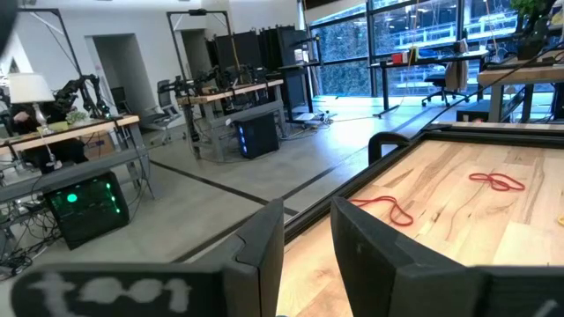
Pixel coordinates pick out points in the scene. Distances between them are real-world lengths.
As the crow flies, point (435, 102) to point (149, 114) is 5.28 m.
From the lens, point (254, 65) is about 4.70 m away.
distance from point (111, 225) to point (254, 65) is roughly 3.26 m
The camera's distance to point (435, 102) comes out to 4.68 m.
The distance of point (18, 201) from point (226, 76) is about 2.71 m.
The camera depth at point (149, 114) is 5.67 m.
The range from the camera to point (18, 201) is 2.46 m.
